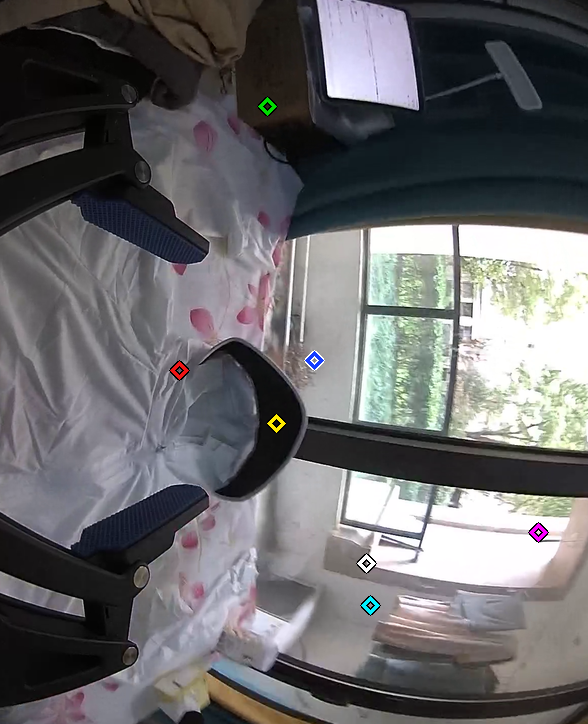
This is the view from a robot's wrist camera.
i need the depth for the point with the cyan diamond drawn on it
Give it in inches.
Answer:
66.9
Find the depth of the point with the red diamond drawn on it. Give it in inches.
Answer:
13.4
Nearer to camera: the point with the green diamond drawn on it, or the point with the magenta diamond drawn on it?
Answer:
point with the green diamond drawn on it
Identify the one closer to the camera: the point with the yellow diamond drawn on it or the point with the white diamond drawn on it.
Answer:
point with the yellow diamond drawn on it
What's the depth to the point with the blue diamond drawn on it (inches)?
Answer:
74.5
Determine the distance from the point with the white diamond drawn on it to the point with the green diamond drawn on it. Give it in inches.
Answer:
89.9
